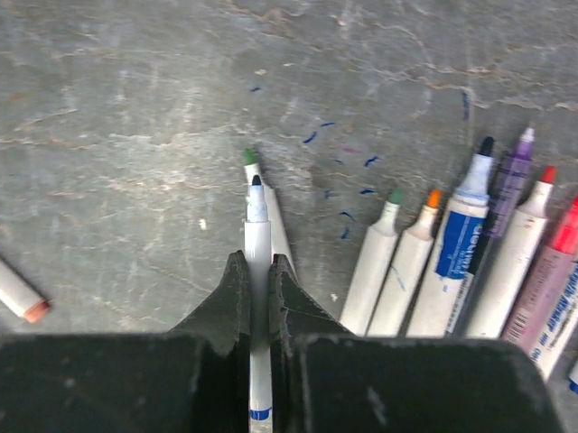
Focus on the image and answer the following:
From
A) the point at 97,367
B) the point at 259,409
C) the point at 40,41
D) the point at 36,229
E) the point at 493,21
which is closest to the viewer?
the point at 97,367

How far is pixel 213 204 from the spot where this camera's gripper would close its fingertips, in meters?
0.049

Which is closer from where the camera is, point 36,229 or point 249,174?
point 249,174

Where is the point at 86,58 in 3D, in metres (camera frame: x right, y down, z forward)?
(-0.092, -0.072, 0.172)

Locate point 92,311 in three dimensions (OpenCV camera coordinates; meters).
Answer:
(-0.109, 0.053, 0.209)

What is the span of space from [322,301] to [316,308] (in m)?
0.100

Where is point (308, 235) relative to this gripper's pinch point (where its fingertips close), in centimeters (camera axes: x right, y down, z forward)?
(1.9, -0.8, 3.4)

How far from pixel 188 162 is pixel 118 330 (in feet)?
0.343

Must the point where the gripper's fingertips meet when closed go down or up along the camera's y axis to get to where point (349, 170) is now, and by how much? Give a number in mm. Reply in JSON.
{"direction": "up", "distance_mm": 38}

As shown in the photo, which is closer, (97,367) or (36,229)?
(97,367)

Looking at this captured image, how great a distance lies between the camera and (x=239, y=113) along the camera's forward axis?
0.563 ft

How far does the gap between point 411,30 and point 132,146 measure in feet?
0.430

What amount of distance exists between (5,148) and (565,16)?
25.2cm

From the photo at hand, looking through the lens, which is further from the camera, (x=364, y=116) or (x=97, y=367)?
(x=364, y=116)

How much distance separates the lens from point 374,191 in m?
0.174

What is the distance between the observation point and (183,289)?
19.8 cm

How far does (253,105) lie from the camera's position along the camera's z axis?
6.69 inches

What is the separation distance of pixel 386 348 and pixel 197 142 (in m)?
0.158

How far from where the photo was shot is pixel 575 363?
0.184 m

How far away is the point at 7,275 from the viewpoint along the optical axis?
0.668 ft

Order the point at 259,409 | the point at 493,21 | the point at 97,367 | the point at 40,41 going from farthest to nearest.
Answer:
the point at 40,41 → the point at 493,21 → the point at 259,409 → the point at 97,367

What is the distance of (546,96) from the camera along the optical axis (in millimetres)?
157

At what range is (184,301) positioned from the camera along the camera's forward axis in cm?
20.0

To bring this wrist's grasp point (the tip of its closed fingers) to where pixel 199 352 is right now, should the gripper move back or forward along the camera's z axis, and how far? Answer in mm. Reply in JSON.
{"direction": "back", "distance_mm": 113}

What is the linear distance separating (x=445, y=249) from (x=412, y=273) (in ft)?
0.057

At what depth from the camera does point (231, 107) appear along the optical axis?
171 millimetres

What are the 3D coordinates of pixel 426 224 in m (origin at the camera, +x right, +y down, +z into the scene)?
(0.058, 0.003, 0.168)
